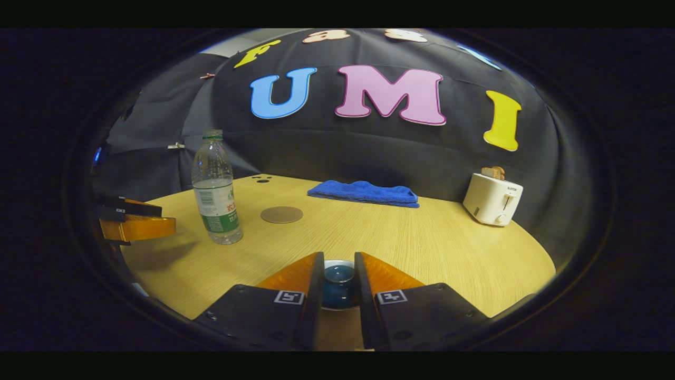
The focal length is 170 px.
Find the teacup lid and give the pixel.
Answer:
(338, 275)

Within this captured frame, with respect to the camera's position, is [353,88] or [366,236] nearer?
[366,236]

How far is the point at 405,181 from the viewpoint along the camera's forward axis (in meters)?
0.58

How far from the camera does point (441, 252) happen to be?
0.25 metres

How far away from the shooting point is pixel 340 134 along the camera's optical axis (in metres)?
0.59

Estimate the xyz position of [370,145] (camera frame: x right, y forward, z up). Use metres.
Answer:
(0.116, 0.569, 0.197)

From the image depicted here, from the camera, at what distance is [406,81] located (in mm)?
427

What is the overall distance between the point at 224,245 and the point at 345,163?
20.32 inches

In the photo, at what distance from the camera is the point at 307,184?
0.65 metres

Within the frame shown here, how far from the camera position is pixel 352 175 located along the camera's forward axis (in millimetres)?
647

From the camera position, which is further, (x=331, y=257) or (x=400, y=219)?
(x=400, y=219)

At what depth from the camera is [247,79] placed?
1.939 feet

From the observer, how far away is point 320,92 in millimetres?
539

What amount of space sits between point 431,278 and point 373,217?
0.755 ft

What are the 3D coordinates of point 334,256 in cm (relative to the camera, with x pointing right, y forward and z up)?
(-0.7, 24.3, -10.8)

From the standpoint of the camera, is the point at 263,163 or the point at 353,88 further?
the point at 263,163

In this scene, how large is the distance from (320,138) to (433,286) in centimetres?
64.2

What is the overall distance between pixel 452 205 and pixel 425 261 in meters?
0.39
